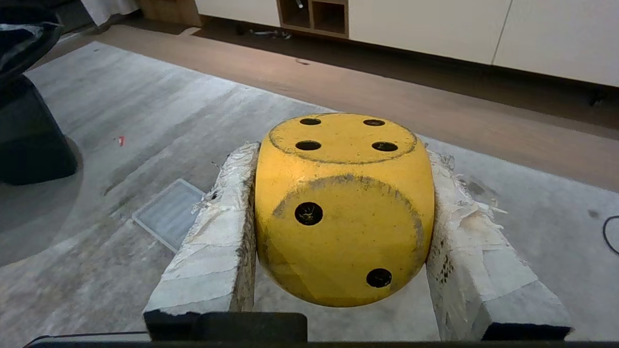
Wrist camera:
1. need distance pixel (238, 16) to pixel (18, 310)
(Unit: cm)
Roughly 151.7 cm
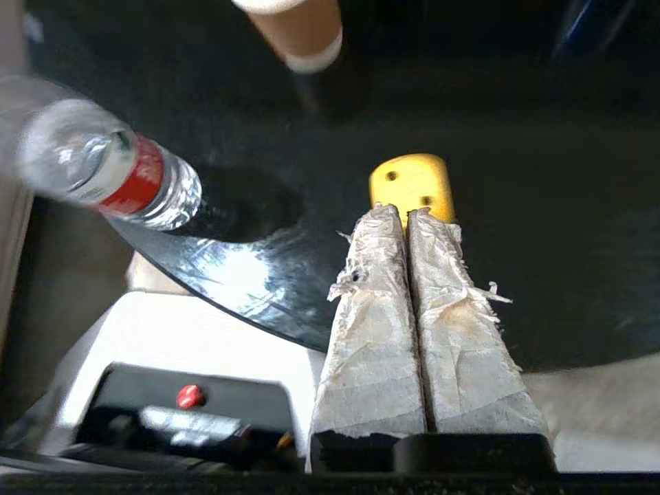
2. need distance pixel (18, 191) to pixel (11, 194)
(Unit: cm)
Roughly 1.5 cm
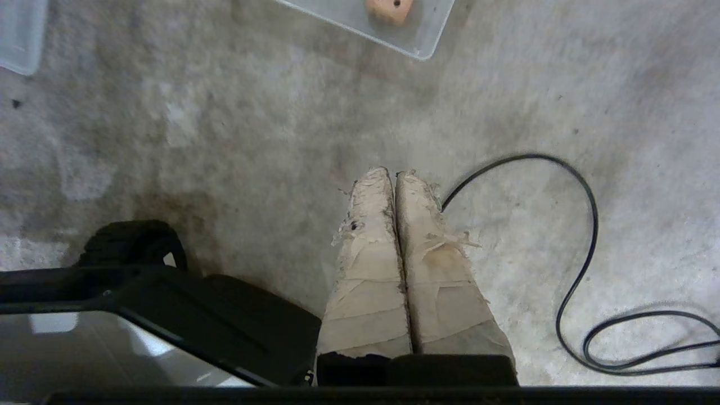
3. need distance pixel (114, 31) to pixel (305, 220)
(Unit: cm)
Roughly 33.8 cm
